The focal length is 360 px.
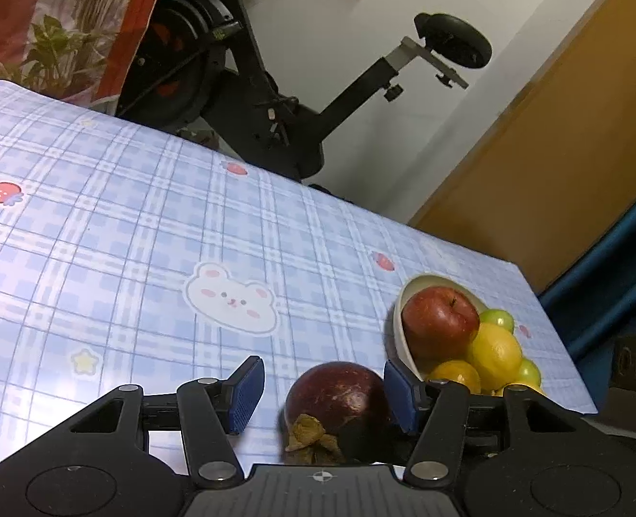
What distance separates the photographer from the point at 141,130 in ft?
1.046

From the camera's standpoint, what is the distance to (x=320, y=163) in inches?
40.96

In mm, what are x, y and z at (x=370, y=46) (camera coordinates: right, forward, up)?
(169, 1028, 699)

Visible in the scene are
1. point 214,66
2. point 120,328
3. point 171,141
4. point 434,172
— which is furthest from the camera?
point 434,172

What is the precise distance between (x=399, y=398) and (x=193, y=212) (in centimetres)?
21.9

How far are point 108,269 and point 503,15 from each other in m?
1.271

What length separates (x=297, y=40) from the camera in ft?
3.483

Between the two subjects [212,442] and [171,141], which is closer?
[212,442]

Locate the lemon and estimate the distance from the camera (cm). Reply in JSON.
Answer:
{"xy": [496, 353], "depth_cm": 26.5}

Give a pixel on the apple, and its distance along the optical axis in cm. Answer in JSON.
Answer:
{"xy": [441, 322], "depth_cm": 24.9}

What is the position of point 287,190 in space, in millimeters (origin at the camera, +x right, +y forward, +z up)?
(-33, 376, 72)

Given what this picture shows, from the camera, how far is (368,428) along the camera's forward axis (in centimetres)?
14.5

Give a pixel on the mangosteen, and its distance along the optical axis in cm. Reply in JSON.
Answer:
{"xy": [336, 399], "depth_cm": 15.5}

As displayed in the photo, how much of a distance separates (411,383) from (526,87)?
638mm

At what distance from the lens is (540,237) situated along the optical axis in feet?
2.001

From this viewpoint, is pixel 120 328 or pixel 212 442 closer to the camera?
pixel 212 442

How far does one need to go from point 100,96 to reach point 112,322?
93.9 centimetres

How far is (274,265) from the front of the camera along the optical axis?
0.281 metres

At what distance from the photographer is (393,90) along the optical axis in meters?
0.840

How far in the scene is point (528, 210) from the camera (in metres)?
0.591
